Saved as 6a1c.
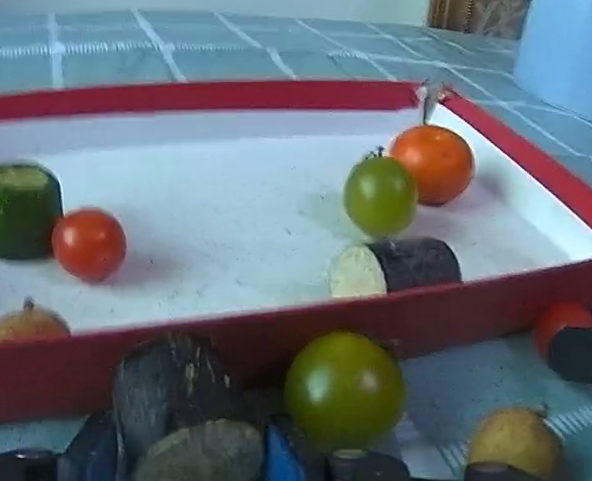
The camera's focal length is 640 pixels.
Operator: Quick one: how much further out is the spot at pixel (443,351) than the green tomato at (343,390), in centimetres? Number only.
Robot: 5.7
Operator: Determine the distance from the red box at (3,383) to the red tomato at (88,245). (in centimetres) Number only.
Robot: 7.5
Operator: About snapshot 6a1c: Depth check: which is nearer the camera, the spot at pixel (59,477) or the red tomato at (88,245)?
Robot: spot at pixel (59,477)
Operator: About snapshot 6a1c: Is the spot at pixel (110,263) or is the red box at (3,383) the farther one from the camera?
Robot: spot at pixel (110,263)
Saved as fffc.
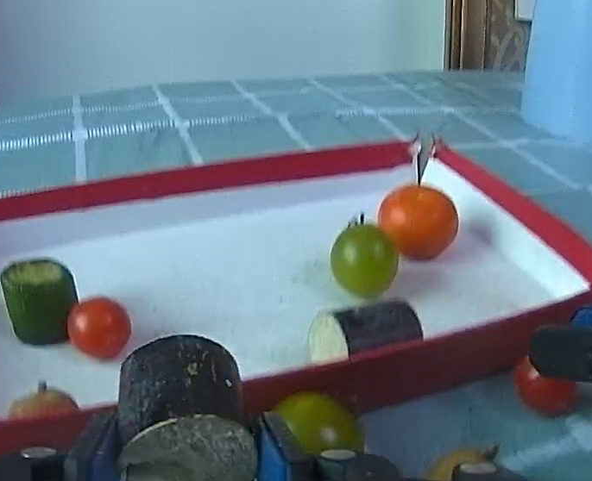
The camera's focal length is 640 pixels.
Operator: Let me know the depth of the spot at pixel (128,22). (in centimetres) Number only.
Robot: 114.6
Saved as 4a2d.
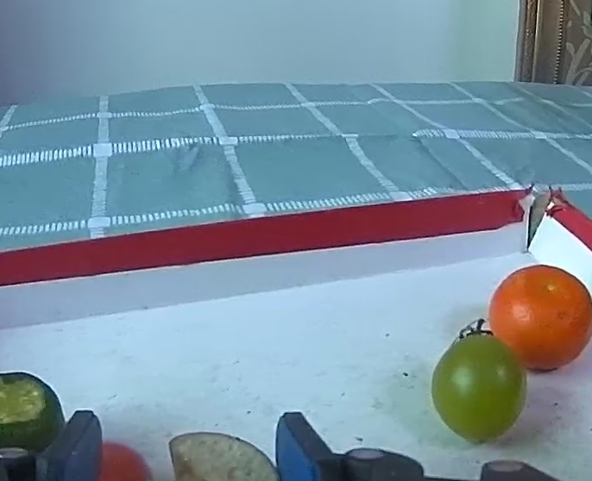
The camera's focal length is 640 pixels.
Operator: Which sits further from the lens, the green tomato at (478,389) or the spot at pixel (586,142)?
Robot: spot at pixel (586,142)
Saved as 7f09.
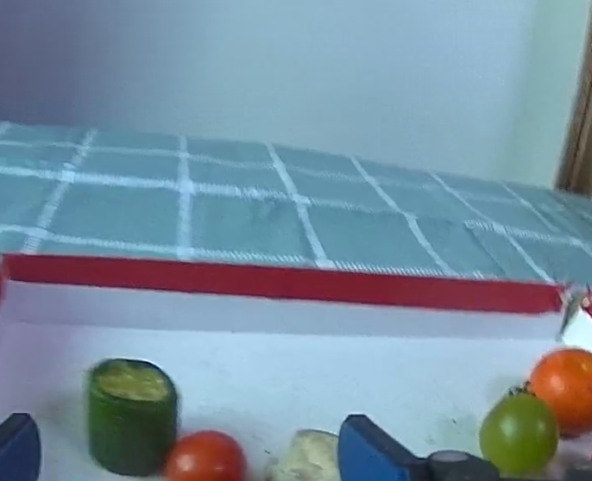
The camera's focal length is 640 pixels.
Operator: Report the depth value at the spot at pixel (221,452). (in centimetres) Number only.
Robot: 19.5
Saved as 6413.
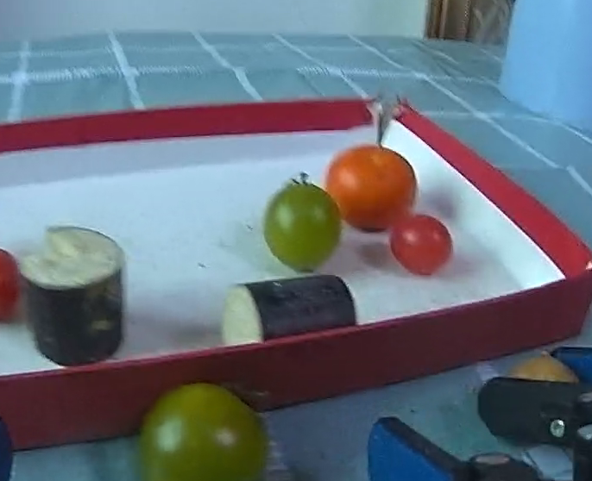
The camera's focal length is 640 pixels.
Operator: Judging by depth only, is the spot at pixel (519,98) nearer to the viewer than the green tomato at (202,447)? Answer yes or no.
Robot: no
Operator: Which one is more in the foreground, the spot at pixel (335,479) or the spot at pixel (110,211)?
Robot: spot at pixel (335,479)
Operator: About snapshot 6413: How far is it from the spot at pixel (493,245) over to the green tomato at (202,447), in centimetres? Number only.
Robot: 20.1
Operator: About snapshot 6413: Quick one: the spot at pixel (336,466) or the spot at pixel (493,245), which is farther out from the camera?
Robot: spot at pixel (493,245)
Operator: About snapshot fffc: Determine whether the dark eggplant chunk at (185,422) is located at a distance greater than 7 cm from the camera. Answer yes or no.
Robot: yes
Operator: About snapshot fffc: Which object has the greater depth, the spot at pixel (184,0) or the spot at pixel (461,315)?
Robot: spot at pixel (184,0)
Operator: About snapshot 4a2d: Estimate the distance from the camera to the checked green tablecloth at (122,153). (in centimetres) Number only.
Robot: 44.1
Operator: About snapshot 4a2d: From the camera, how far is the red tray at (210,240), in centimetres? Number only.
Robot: 27.2
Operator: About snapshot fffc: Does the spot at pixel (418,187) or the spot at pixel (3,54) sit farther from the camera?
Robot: spot at pixel (3,54)
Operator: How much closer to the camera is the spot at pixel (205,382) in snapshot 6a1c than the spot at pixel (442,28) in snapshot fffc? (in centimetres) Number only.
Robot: 103.4
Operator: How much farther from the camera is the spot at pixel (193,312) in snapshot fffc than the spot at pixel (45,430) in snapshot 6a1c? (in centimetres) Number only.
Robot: 13.2
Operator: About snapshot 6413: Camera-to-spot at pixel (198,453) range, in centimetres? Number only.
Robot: 15.1
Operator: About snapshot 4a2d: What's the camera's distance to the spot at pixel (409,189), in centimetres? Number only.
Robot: 40.6
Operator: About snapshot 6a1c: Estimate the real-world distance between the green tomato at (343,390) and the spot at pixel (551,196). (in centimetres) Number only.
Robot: 20.7
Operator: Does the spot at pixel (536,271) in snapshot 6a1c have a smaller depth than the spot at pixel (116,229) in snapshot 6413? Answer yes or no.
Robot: yes
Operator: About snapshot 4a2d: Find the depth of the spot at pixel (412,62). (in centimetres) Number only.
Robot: 109.4
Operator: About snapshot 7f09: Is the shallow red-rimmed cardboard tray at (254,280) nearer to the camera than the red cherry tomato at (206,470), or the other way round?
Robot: red cherry tomato
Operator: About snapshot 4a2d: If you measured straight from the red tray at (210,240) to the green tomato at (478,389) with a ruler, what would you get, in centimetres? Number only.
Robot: 13.0
